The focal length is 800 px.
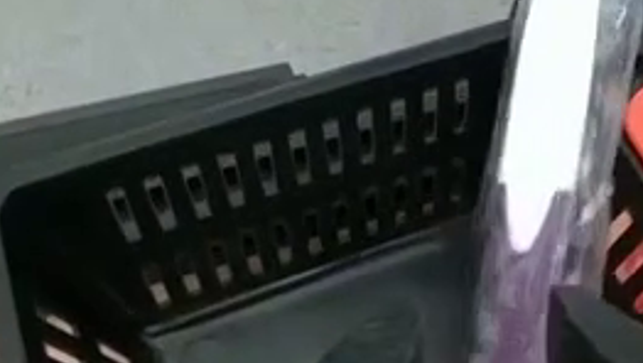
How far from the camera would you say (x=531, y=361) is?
0.128m

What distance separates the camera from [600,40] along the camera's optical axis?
5.32 inches

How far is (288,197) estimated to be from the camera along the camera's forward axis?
160 millimetres

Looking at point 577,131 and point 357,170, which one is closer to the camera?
point 577,131

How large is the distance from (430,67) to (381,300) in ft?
0.186

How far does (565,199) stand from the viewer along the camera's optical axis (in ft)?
0.429

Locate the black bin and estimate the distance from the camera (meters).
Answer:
(229, 217), 0.157 meters

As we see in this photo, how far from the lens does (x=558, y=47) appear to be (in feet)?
0.445

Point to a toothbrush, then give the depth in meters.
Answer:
(543, 94), 0.135 meters

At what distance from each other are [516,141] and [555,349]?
4.7 cm

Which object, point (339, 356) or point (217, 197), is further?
point (217, 197)

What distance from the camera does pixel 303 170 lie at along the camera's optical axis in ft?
0.514

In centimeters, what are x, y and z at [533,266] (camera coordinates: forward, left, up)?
(12.9, -3.5, -1.4)

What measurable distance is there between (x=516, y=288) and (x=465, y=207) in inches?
2.24

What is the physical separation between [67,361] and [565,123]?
0.093 meters

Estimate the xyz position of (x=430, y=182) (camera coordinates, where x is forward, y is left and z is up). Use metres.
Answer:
(0.174, -0.025, 0.000)

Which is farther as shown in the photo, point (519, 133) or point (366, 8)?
point (366, 8)

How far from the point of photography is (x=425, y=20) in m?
1.309

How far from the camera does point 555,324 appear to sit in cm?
9.7
